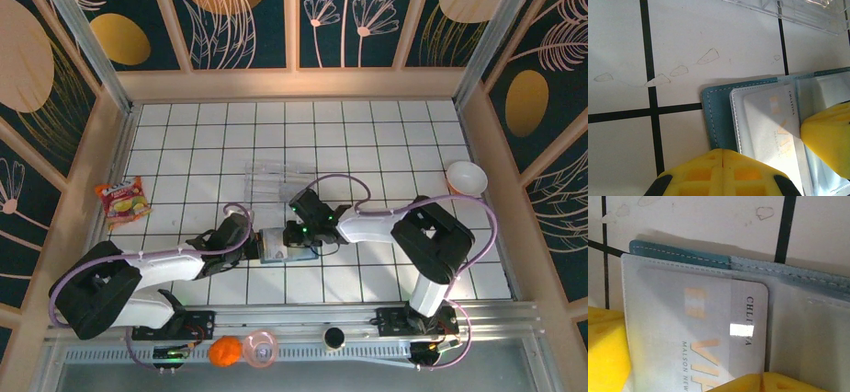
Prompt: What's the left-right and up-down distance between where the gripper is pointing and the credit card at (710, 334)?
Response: left 1.9 centimetres / up 1.5 centimetres

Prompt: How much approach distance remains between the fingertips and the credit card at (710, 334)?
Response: 1.1 centimetres

